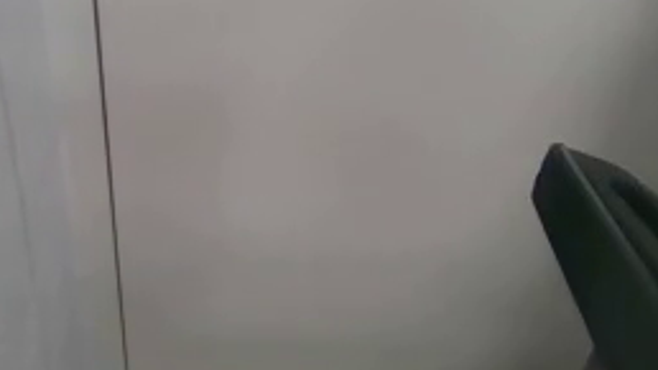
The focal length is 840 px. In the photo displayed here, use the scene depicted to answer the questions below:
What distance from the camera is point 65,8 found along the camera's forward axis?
0.501m

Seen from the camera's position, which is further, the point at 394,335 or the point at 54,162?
the point at 394,335

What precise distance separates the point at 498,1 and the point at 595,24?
0.213 ft

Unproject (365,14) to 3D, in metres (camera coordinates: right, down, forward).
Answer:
(0.021, -0.105, 0.532)

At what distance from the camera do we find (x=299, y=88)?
56.1 cm

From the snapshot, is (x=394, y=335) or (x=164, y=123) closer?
(x=164, y=123)

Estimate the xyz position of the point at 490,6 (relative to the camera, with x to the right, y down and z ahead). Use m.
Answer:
(0.096, -0.109, 0.539)

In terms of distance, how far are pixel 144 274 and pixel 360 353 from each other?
20.6 cm

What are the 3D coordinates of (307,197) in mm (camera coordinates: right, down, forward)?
(-18, 10, 622)

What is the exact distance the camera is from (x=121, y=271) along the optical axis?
652mm

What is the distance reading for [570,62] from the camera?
22.53 inches

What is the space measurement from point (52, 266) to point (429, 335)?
33.9cm

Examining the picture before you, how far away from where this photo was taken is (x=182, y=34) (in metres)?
0.526

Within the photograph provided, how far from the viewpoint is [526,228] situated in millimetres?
662

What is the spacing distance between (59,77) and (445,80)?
253mm

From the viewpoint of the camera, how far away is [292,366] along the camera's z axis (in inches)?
29.18

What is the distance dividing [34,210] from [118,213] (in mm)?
144

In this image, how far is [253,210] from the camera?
2.048 ft

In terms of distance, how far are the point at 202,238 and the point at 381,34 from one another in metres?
0.210

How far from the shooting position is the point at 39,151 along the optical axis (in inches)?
19.00
